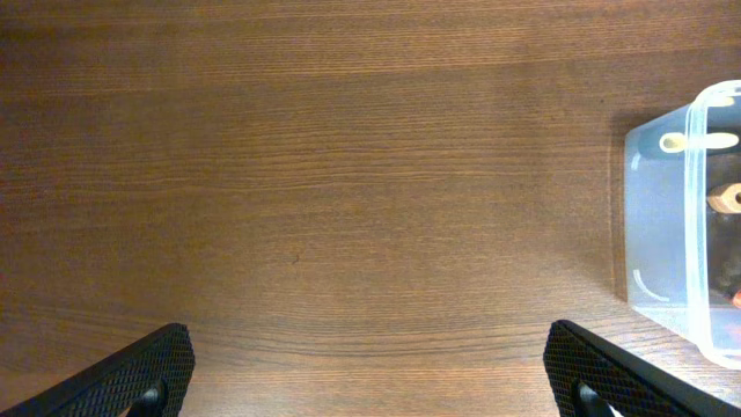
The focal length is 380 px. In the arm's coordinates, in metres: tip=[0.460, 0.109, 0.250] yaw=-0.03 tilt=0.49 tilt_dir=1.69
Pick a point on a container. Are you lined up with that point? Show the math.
Container: pixel (683, 151)
Where the gripper would land: (392, 254)
Error right in the picture ≈ 0.201 m
Error up in the picture ≈ 0.081 m
Picture right, in the arm's axes = (cos(yaw), sin(yaw)) = (cos(-0.03), sin(-0.03)) = (1.000, -0.030)
Picture up, in the arm's axes = (-sin(yaw), cos(yaw)) = (0.030, 1.000)
Move = error right × picture right + error up × picture up = 0.201 × (1.000, -0.030) + 0.081 × (0.030, 1.000) = (0.203, 0.075) m
Goal = tip + move = (0.460, 0.109) + (0.203, 0.075) = (0.663, 0.184) m
Distance to move = √(0.203² + 0.075²) = 0.216 m
Lined up (within 0.02 m)? 0.216 ≥ 0.02, so no
